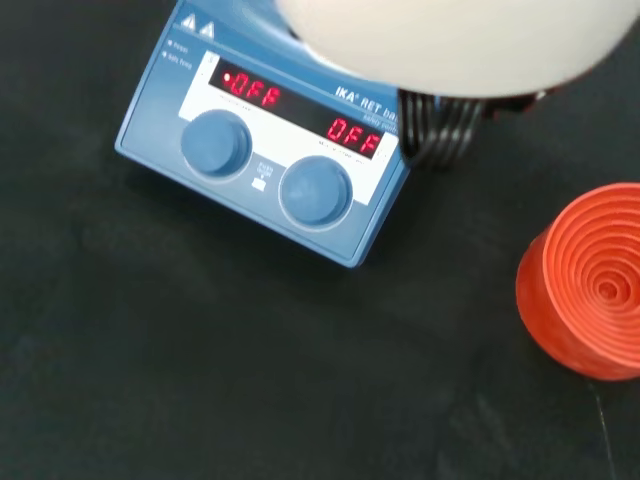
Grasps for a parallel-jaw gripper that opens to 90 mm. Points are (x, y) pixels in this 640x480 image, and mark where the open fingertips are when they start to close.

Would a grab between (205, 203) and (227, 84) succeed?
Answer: Yes

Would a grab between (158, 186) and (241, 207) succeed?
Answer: No

